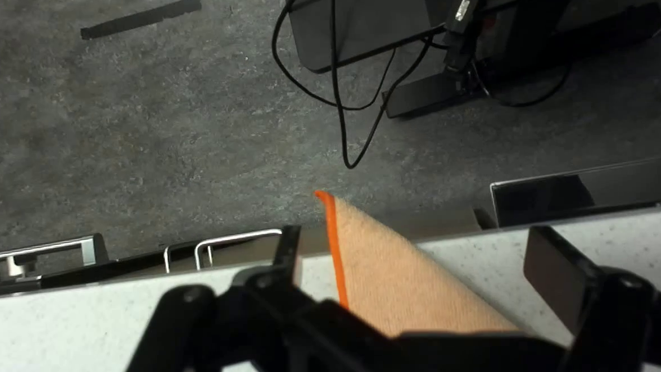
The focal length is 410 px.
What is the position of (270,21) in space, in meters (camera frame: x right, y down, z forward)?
(-0.189, -0.520, 1.317)

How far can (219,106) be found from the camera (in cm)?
137.4

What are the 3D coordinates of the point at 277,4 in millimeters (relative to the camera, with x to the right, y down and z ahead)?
(-167, -573, 1311)

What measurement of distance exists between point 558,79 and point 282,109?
0.759 meters

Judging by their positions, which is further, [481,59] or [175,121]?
[175,121]

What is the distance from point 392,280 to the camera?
244mm

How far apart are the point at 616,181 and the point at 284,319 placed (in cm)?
26.8

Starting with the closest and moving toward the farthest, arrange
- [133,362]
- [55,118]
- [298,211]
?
[133,362], [298,211], [55,118]

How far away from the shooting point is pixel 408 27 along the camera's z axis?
38.6 cm

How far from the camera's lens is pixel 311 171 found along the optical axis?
1.257 meters

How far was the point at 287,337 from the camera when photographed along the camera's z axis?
96 millimetres

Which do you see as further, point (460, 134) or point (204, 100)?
point (204, 100)

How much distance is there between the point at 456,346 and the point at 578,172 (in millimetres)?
241

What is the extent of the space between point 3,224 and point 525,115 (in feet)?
6.539

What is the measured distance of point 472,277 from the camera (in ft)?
0.771

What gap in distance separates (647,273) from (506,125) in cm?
93.4

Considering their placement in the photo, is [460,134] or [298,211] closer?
[460,134]

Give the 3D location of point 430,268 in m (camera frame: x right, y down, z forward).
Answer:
(0.058, 0.048, 0.240)

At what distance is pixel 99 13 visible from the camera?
5.174ft

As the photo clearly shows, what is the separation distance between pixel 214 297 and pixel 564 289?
0.108 m

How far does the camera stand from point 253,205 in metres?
1.322

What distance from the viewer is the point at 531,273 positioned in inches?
6.10

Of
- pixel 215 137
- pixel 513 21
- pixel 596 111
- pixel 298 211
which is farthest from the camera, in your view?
pixel 215 137
